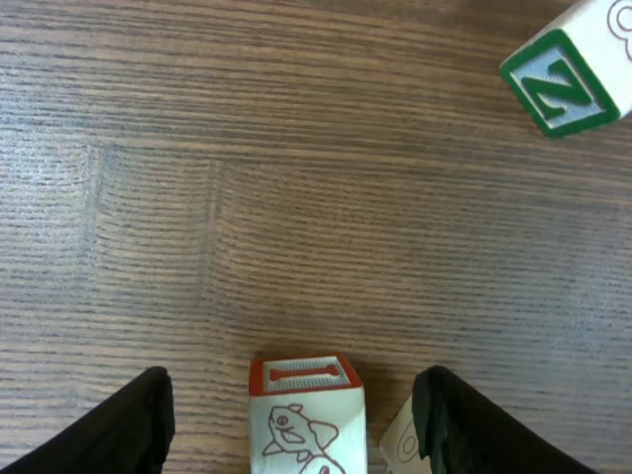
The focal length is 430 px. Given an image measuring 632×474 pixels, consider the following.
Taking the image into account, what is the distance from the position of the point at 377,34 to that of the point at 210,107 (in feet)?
0.19

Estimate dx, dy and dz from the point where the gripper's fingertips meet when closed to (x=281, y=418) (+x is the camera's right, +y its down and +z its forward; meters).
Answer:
(-0.005, 0.012, 0.012)

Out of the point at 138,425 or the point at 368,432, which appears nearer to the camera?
the point at 138,425

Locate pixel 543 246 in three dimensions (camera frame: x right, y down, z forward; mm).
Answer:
(77, 3, 147)

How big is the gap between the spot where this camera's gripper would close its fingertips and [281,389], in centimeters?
1.7

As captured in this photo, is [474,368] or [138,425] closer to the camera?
[138,425]

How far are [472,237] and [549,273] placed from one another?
0.100 feet

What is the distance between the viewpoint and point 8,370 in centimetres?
12.7

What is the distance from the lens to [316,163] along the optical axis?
137 mm

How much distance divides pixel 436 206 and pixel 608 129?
0.07 metres

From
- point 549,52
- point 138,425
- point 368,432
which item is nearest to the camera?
point 138,425

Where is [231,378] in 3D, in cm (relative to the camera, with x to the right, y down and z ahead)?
(-2.7, 4.5, 13.5)

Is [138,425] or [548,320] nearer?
[138,425]

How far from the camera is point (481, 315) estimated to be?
14.5 cm

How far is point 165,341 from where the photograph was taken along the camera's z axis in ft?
0.43

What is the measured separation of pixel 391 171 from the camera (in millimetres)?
140

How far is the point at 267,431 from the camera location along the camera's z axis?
0.11m

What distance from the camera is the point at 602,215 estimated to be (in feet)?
0.49

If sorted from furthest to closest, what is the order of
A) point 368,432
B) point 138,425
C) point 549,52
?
point 368,432, point 549,52, point 138,425

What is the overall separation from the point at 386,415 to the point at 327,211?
0.231 feet

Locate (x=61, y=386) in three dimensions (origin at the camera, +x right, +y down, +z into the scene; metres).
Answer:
(-0.079, 0.046, 0.129)

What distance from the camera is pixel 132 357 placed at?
131 mm

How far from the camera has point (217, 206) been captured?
13.4cm

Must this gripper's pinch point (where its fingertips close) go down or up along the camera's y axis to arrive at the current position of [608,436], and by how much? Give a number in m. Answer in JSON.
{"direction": "down", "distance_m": 0.036}

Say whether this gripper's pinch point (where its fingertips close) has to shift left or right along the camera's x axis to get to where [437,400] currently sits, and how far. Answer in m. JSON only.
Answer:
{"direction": "right", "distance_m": 0.028}

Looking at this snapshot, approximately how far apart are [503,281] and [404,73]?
7.6 cm

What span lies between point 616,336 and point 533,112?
8.3 centimetres
